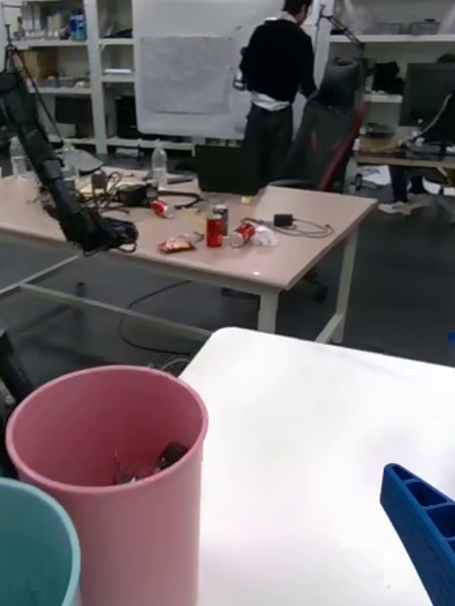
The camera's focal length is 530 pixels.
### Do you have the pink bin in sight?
yes

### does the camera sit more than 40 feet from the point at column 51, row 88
no

